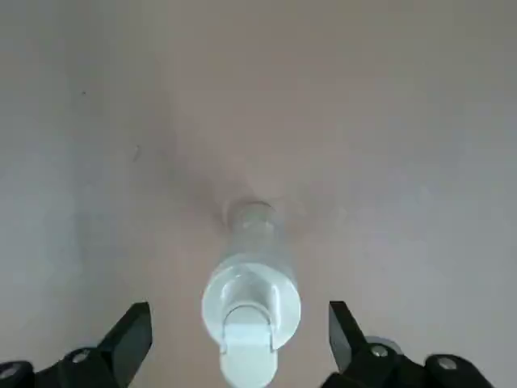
Seen from the gripper's frame, the fingertips reach the white cap near 248,360 by moving 0.3 centimeters right, 2.8 centimeters down and 0.2 centimeters back.
